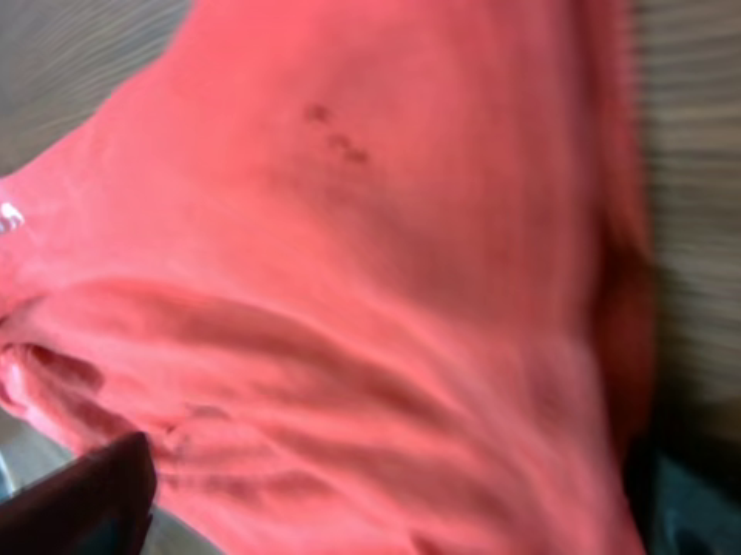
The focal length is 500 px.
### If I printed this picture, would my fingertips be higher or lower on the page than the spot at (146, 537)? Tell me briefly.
The fingertips are higher in the picture.

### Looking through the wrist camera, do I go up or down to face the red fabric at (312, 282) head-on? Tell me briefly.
In the picture, up.

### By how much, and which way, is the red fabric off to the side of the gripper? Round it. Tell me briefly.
Looks like 1 inch to the left.

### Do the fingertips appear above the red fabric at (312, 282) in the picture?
No.

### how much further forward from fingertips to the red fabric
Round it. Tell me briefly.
2 inches from the fingertips.

